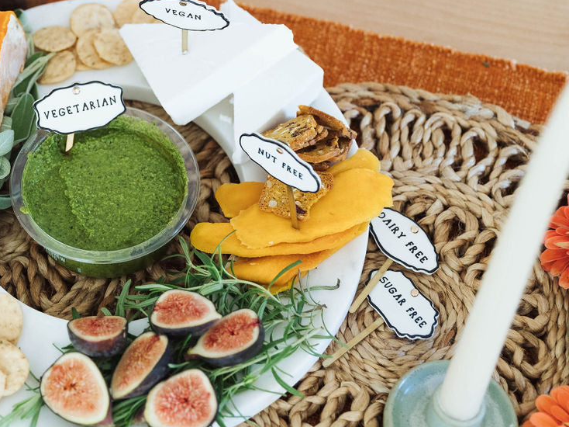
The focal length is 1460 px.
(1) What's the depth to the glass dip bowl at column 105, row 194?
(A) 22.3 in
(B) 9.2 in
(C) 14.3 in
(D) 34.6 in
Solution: D
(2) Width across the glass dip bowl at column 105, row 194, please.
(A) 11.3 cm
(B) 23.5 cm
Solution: A
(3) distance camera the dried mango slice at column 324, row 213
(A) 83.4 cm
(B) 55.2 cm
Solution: A
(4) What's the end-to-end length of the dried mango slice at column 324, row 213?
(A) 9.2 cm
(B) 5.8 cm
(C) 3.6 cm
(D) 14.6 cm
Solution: A
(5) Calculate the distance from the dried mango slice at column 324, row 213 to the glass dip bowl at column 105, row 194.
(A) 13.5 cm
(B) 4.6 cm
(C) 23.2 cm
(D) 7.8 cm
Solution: A
